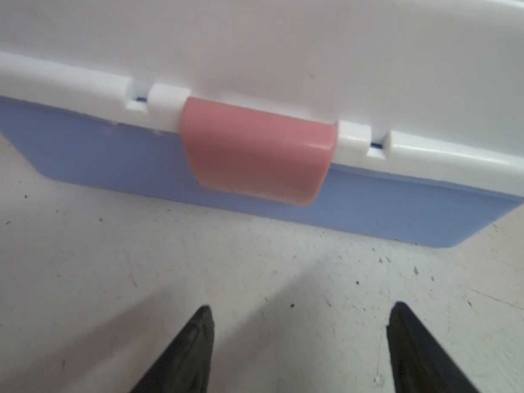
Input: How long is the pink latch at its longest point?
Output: 4.6 centimetres
